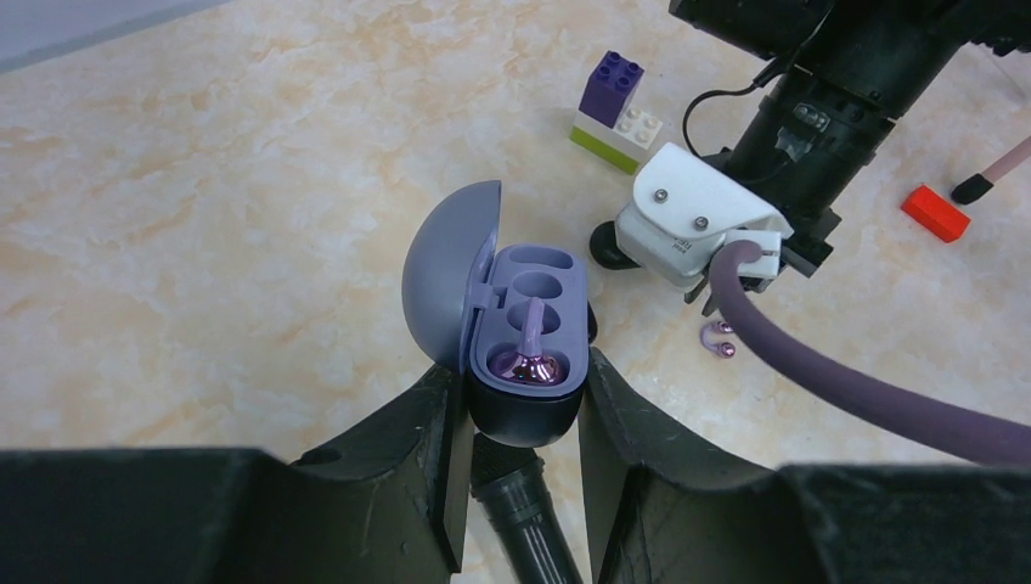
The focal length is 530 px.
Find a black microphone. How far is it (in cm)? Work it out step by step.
Position in the image: (523, 517)
Edges: (489, 521), (551, 501)
Size in the image = sqrt((551 - 489)^2 + (521 - 501)^2) = 65 px
Real size ≈ 4.0 cm
Distance = focal length * real size / size in the image = 530 * 4.0 / 65 = 32.6 cm
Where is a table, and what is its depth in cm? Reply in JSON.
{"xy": [184, 184], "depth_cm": 40.4}
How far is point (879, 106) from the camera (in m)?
0.23
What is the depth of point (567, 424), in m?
0.12
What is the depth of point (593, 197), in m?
0.44
